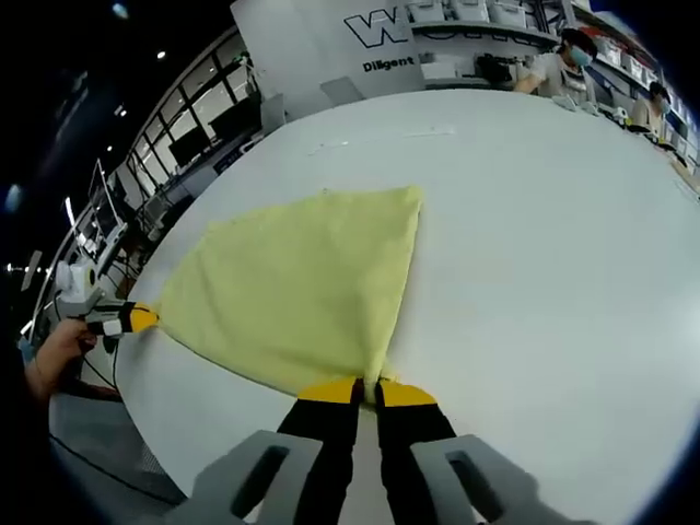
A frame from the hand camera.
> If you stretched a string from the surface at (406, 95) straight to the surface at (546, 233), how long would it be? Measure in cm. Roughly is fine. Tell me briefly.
roughly 83 centimetres
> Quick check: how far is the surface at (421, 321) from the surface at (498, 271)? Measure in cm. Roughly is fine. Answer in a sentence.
The distance is about 7 centimetres.
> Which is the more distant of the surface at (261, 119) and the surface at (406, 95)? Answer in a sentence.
The surface at (261, 119) lies farther out.
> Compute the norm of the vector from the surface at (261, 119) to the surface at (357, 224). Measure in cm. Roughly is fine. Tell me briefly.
232 centimetres
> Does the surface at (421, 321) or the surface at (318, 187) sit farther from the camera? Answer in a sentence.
The surface at (318, 187) is further.
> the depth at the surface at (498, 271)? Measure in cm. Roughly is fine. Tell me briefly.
Around 15 centimetres.
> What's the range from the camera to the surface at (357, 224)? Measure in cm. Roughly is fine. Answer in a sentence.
It's about 21 centimetres away.
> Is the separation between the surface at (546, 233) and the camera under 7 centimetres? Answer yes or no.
no
